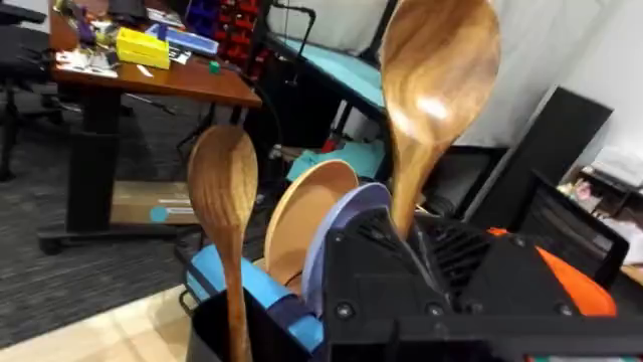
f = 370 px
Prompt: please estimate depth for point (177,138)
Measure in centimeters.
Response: 235.4

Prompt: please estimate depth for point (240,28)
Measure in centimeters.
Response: 254.6

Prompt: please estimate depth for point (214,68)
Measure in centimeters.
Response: 143.8

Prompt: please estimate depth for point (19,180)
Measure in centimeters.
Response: 159.5

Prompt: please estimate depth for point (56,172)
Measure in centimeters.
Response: 172.0

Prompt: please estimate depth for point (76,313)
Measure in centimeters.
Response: 117.7

